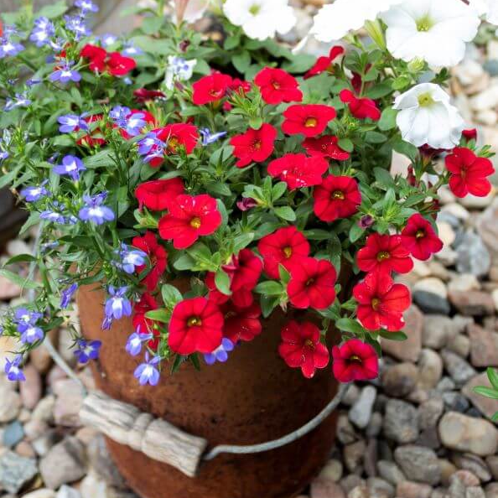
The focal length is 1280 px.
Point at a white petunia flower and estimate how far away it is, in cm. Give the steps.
Location: (430, 24)
Opposite edges: (383, 20), (478, 27)
Span in pixels = √((478 - 383)² + (27 - 20)²) = 95 px
Physical span ≈ 7.7 cm
Depth = focal length · physical span / span in pixels = 1280 · 7.7 / 95 = 103.7 cm
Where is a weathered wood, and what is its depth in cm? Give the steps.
Location: (143, 433)
Opposite edges: (83, 402), (200, 459)
Span in pixels = √((200 - 83)² + (459 - 402)²) = 130 px
Physical span ≈ 11.5 cm
Depth = focal length · physical span / span in pixels = 1280 · 11.5 / 130 = 113.2 cm
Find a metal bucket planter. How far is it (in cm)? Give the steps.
Location: (211, 422)
Opposite edges: (90, 395), (327, 455)
Span in pixels = √((327 - 90)² + (455 - 395)²) = 244 px
Physical span ≈ 21.8 cm
Depth = focal length · physical span / span in pixels = 1280 · 21.8 / 244 = 114.4 cm
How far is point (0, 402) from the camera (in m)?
1.384
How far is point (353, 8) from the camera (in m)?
1.035
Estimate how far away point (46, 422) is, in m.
1.378
